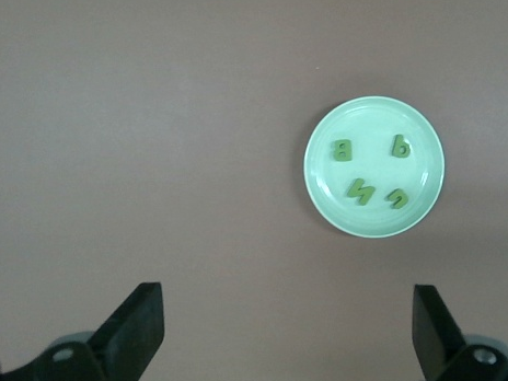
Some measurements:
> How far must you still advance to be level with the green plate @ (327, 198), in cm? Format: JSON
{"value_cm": 44.4}
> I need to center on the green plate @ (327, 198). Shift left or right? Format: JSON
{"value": "right"}
